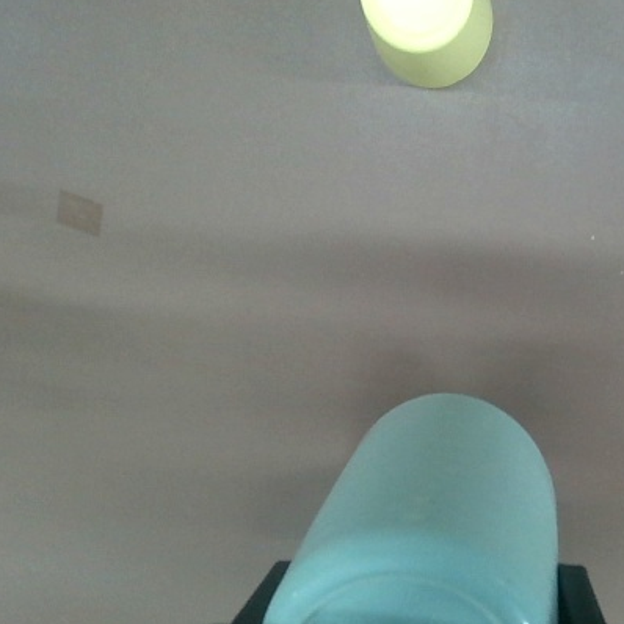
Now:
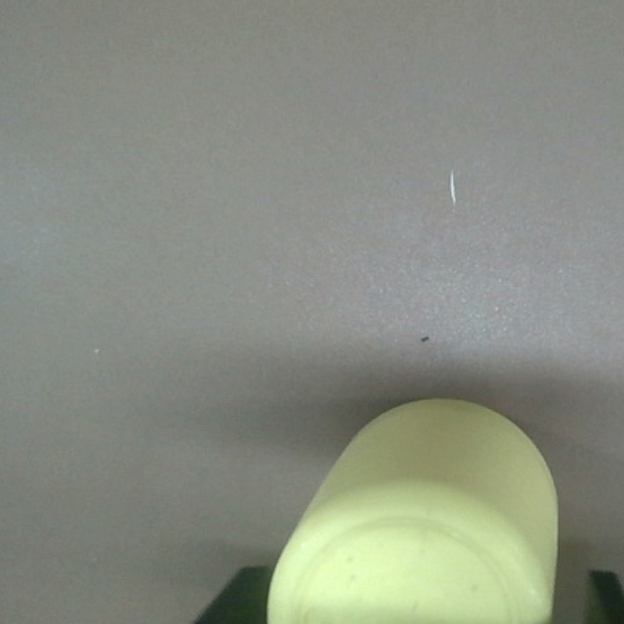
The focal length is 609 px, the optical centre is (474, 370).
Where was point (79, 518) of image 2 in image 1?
[235, 43]
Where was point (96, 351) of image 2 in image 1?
out of view
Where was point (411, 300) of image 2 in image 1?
out of view
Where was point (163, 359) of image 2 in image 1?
out of view
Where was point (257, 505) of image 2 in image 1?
[329, 24]
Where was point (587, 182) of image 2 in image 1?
out of view
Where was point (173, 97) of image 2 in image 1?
out of view
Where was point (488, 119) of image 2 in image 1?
out of view
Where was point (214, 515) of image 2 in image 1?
[306, 33]
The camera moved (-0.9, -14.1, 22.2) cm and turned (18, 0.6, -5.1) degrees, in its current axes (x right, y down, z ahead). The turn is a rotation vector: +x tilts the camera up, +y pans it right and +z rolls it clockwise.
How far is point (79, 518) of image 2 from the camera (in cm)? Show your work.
Same point in image 1: (235, 43)
Lens distortion: small
Without the rotation = (235, 43) rotated by (-18, -0.6, 5.1) degrees = (273, 242)
Parallax in y = 242 - 518 = -276 px
Pixels from centre = 242 - 370 = -128 px
Depth = (focal length * move down - pixels from centre * move ahead) / parallax = (609 * (-14.1) - (-128) * 22.2) / (-276) = (-8586.9 - (-2841.6)) / (-276) = -5745.3 / (-276) = 20.8 cm
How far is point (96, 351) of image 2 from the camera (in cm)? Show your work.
Same point in image 1: out of view, so can't triangulate
Depth by eye: about 20.0 cm
